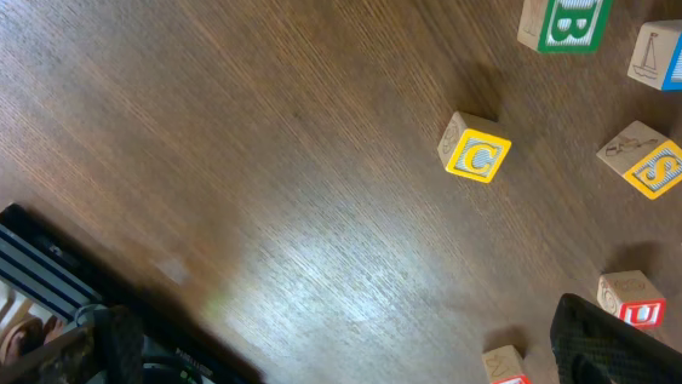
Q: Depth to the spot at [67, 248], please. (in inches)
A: ~12.7 inches
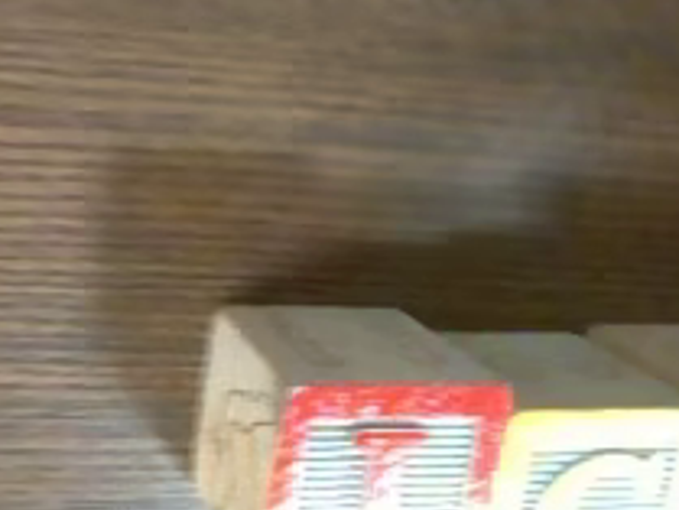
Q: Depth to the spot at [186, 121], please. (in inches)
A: ~5.6 inches
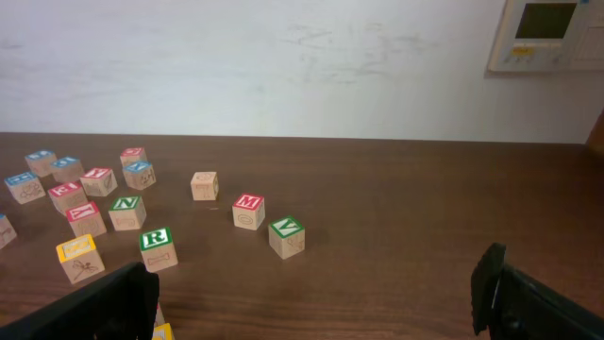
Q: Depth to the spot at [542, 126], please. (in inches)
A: ~23.9 inches
